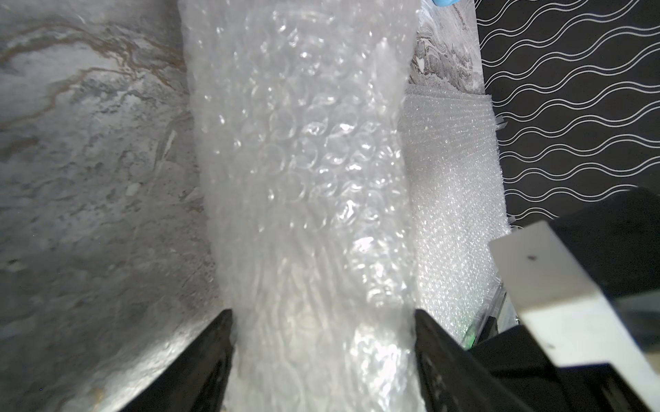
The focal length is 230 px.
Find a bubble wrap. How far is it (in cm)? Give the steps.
Position in the image: (448, 119)
Opposite edges: (443, 89), (470, 322)
Apparent span = √((470 − 443)² + (322 − 89)²) = 235 px
Actual span ≈ 32.2 cm
Depth = focal length × actual span / apparent span = 230 × 32.2 / 235 = 31.5 cm
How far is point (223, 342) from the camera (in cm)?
8.4
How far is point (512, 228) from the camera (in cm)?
54.7
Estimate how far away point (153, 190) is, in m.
0.10
